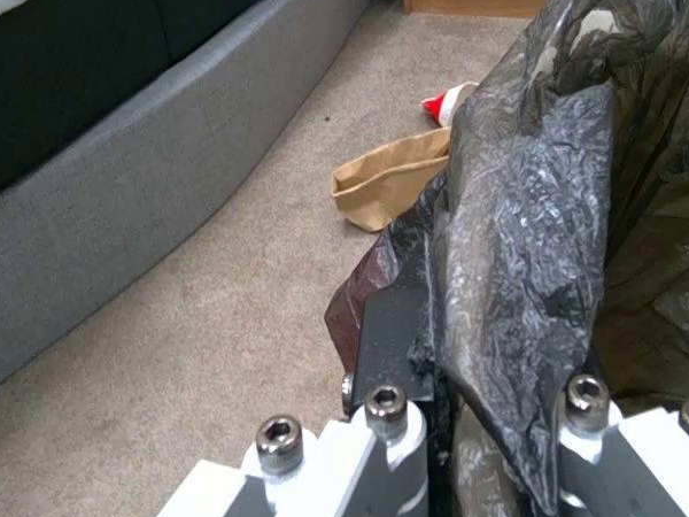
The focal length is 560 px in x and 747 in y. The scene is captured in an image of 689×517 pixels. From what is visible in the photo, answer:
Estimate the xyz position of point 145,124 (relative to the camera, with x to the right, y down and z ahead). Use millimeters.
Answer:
(-253, -130, 751)

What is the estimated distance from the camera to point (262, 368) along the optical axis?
65.5 centimetres

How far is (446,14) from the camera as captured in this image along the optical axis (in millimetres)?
1227

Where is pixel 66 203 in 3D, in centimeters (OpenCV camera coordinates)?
(-32.4, -4.9, 69.8)

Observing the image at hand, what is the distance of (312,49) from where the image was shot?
3.409ft

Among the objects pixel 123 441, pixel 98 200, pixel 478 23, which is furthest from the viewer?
pixel 478 23

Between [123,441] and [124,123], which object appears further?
[124,123]

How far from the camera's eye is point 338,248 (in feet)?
2.530

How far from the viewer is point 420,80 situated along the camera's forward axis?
104.6 cm

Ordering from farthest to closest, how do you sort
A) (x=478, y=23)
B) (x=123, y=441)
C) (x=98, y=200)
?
(x=478, y=23) > (x=98, y=200) > (x=123, y=441)

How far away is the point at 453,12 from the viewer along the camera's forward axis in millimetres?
1238

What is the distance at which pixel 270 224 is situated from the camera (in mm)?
827

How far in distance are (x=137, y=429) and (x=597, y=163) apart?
1.961 ft

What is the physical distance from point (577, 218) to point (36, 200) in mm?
687

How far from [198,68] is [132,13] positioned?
10.1cm

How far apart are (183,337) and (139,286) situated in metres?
0.116

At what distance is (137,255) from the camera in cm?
78.2

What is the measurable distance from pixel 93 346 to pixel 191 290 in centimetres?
12.1

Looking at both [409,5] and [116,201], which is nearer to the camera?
[116,201]

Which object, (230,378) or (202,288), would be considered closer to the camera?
(230,378)

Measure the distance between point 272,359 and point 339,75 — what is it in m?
0.562

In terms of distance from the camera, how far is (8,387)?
0.700 m

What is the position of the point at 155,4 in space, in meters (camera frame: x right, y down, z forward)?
(-0.245, -0.250, 0.758)
